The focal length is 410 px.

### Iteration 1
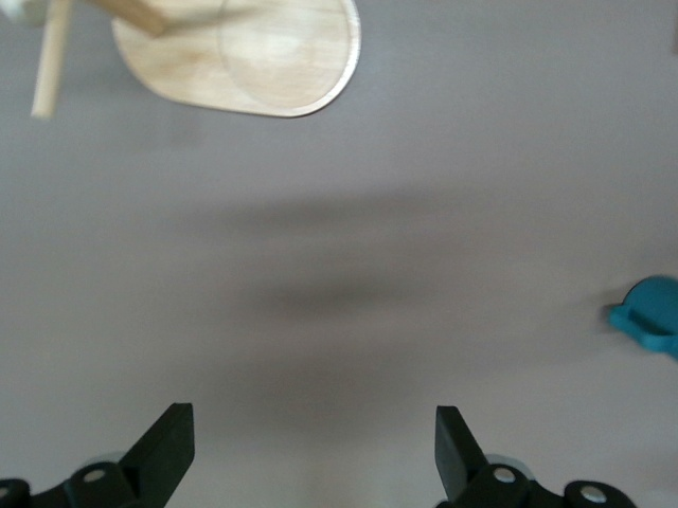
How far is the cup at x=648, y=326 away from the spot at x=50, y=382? 0.663 m
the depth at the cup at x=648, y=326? 0.419 m

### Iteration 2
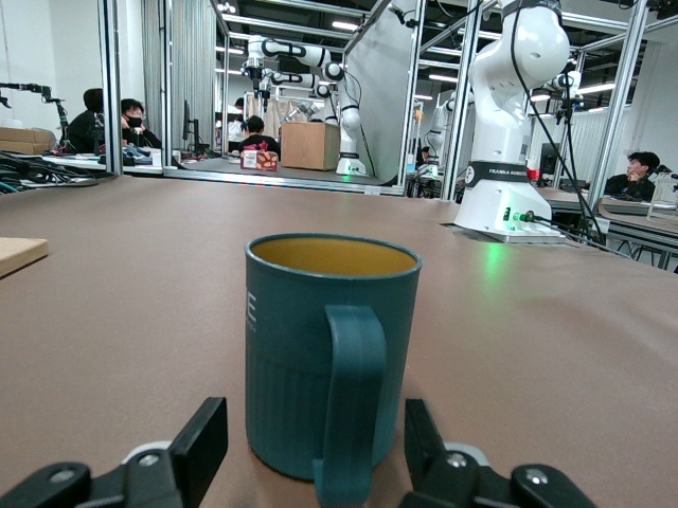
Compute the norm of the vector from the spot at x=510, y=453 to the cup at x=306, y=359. 0.124 m

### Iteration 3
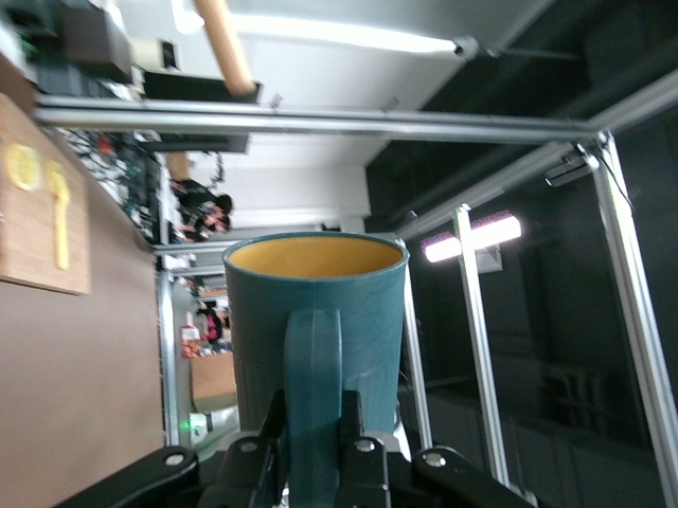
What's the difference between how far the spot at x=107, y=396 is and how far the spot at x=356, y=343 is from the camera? 0.790 m
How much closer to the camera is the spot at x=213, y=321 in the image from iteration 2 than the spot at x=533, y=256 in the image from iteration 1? 0.124 m
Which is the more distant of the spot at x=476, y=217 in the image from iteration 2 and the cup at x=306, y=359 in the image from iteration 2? The spot at x=476, y=217 in the image from iteration 2
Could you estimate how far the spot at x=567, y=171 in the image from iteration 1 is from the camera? 0.422 m
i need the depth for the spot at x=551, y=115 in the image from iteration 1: 0.405 m
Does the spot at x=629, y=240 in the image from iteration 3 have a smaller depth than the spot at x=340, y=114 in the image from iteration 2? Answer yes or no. Yes
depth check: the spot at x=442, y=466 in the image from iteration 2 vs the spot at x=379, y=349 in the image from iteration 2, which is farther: The spot at x=379, y=349 in the image from iteration 2
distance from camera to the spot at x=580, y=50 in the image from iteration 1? 0.387 m
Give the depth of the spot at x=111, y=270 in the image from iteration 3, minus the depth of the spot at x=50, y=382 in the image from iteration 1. 0.587 m
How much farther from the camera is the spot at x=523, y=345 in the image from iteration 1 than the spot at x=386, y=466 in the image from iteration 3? 0.375 m
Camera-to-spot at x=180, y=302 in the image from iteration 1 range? 0.450 m
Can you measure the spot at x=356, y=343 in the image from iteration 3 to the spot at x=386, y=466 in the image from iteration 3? 0.046 m
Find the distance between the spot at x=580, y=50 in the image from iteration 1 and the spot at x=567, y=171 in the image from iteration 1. 0.114 m
